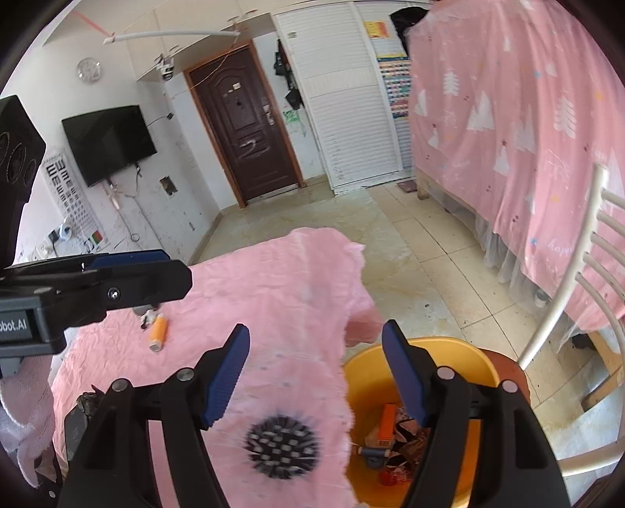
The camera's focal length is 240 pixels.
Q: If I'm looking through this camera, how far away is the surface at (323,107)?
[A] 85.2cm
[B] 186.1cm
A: B
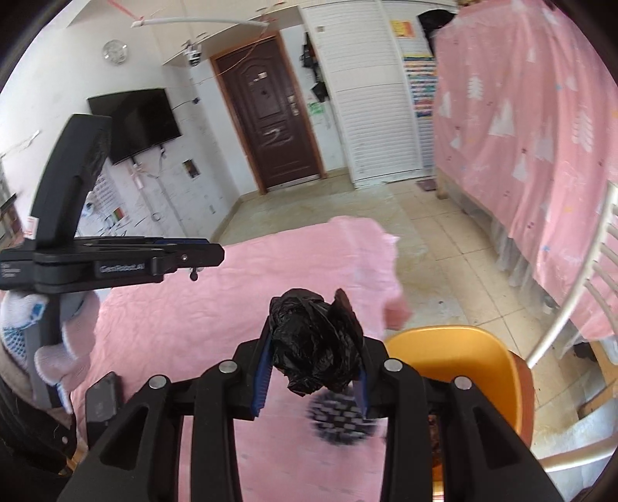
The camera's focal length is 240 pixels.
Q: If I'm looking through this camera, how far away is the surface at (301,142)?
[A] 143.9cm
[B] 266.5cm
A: B
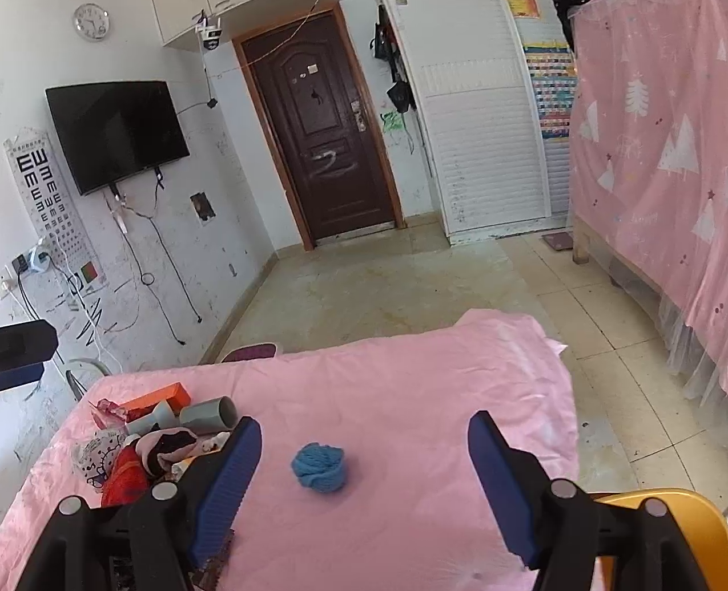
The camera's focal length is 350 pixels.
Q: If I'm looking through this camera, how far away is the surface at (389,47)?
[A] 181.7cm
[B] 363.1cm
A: A
